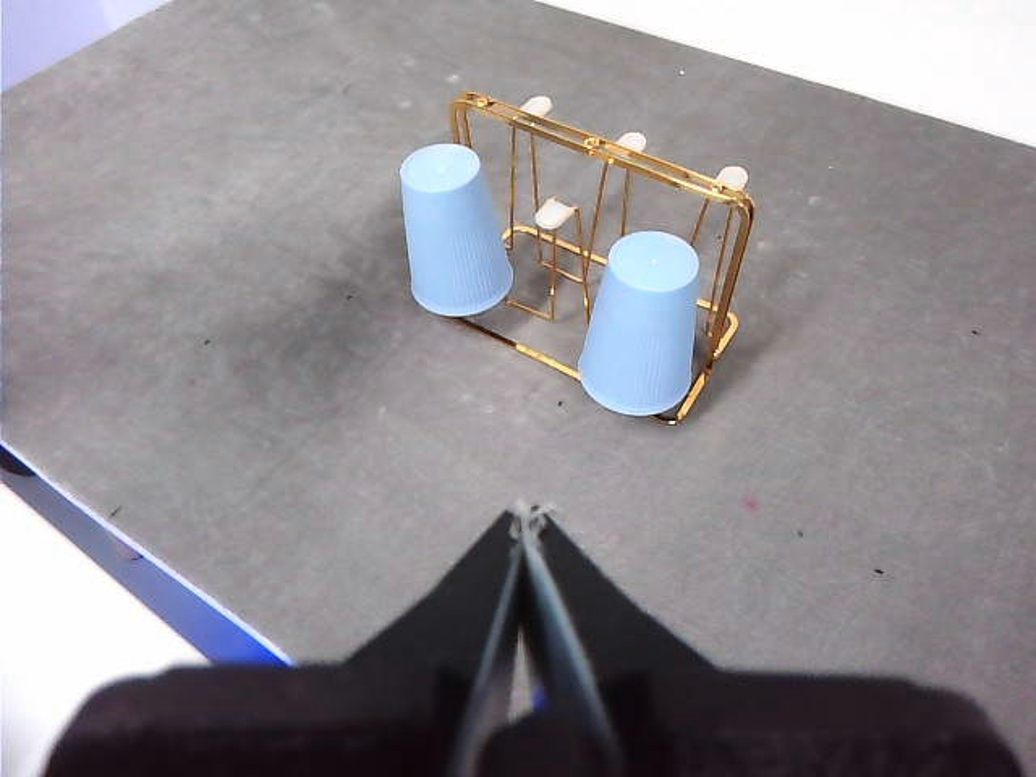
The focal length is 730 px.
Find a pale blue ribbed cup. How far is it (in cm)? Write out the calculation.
Position in the image: (462, 274)
Opposite edges: (447, 145), (465, 314)
Size in pixels = sqrt((465 - 447)**2 + (314 - 145)**2) = 170 px
True size ~ 12.2 cm
Distance = focal length * true size / size in pixels = 730 * 12.2 / 170 = 52.4 cm
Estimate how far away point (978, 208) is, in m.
0.68
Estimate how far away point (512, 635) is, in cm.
11.2
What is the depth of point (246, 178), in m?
0.73
